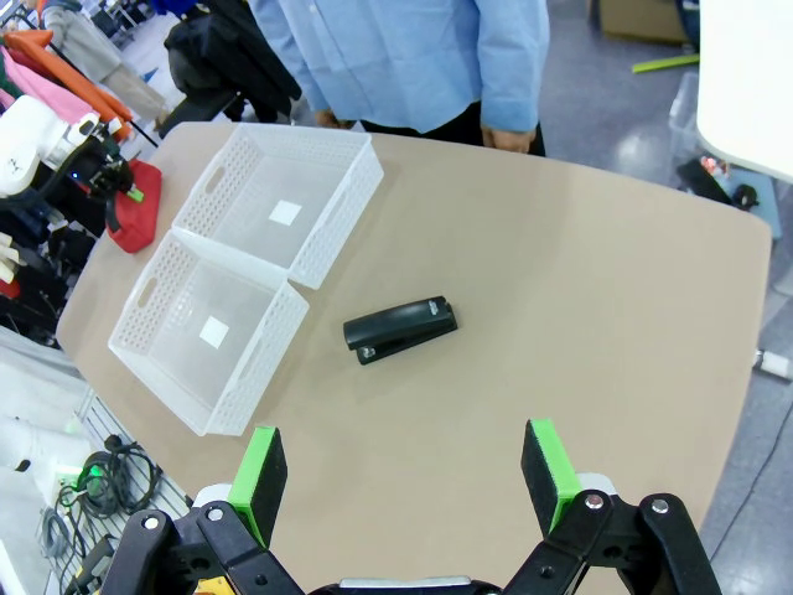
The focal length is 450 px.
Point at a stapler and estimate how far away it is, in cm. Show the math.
Position in the image: (399, 327)
Endpoints: (348, 346), (452, 311)
Size in the image = sqrt((452 - 348)^2 + (346 - 311)^2) = 110 px
Real size: about 11.5 cm
Depth = focal length * real size / size in the image = 450 * 11.5 / 110 = 47.0 cm
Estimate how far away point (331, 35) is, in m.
0.554
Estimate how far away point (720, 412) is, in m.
0.347
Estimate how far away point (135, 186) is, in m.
0.778
